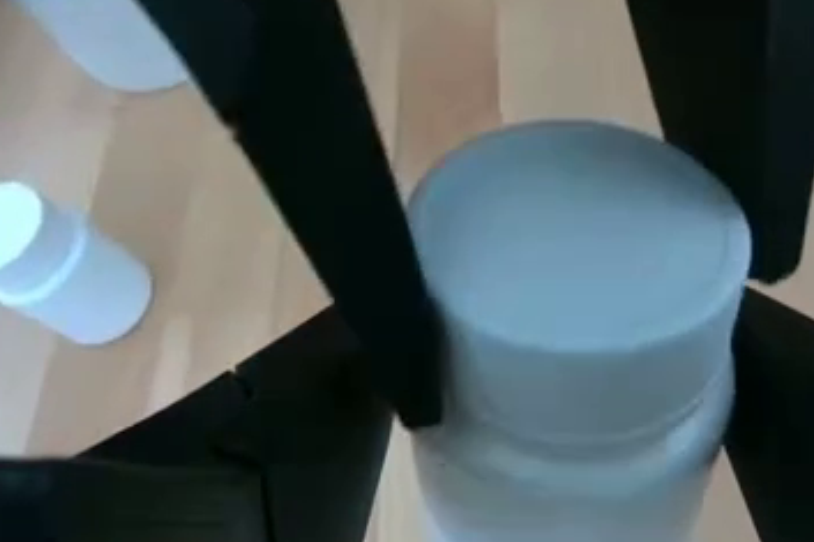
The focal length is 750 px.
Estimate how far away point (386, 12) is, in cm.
36.3
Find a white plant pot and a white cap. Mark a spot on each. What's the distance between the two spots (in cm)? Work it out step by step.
White plant pot: pixel (91, 14), depth: about 31.4 cm
White cap: pixel (582, 234), depth: about 7.2 cm
Offset across the image: about 19.3 cm
Depth offset = 31.4 - 7.2 = 24.2 cm
Straight-line distance = sqrt(offset across the image^2 + depth offset^2) = sqrt(19.3^2 + 24.2^2) = 31.0 cm
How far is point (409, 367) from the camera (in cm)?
7.5
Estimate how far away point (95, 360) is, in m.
0.294
